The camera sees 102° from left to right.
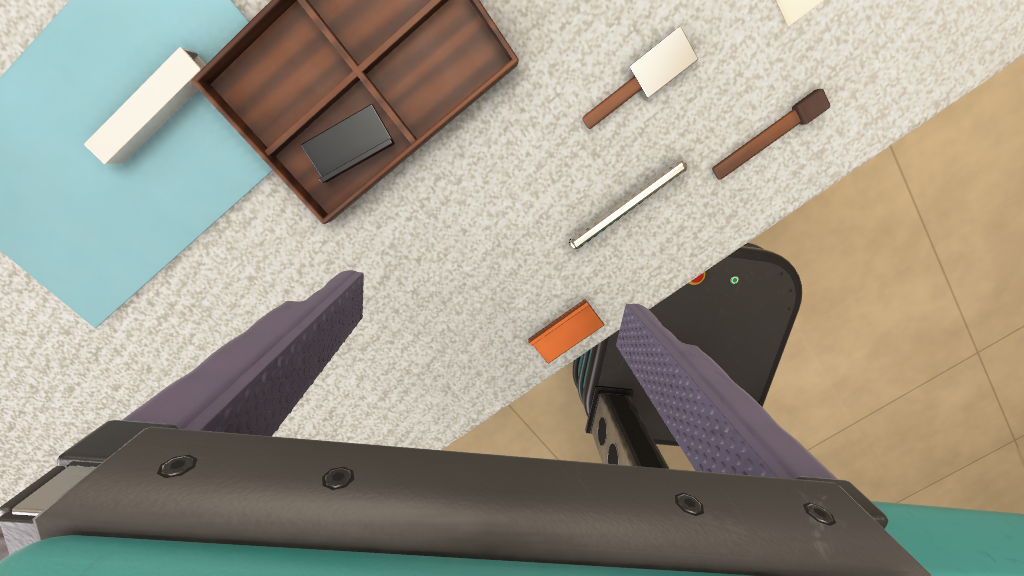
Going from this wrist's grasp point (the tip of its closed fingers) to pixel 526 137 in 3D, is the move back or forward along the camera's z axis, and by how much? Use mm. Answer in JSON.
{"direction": "forward", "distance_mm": 199}

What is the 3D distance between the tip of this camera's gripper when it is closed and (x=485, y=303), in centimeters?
25.3

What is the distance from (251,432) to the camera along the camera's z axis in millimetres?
108

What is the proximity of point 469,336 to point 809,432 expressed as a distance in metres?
1.552

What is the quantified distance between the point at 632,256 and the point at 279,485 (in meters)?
0.425

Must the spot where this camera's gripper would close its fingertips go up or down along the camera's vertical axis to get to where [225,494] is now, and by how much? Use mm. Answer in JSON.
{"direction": "down", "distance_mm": 19}

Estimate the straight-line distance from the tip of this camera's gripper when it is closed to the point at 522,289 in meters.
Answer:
0.249

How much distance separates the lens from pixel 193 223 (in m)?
0.418

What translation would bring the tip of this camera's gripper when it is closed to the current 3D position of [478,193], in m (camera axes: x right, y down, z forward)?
(-0.026, -0.107, 0.214)

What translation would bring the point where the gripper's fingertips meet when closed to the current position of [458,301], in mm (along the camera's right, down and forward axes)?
(-51, 4, 250)

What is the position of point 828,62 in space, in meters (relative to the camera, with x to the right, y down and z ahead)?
(0.302, -0.215, 0.397)

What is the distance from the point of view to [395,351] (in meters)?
0.474

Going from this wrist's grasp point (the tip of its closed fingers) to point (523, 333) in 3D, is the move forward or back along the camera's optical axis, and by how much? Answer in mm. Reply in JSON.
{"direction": "forward", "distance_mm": 265}

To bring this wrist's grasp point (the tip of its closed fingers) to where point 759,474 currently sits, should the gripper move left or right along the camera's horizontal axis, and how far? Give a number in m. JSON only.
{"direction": "right", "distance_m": 0.070}

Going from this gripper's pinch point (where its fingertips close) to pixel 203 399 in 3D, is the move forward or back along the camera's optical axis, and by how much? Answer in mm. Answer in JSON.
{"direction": "back", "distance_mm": 113}

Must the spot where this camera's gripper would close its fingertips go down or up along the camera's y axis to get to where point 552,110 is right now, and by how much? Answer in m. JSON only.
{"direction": "up", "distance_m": 0.182}

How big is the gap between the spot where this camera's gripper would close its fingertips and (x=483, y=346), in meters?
0.275

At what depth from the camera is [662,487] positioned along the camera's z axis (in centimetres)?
7.4

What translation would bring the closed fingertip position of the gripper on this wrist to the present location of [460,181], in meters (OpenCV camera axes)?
(-0.044, -0.118, 0.210)

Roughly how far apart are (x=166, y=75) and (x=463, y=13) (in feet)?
0.860
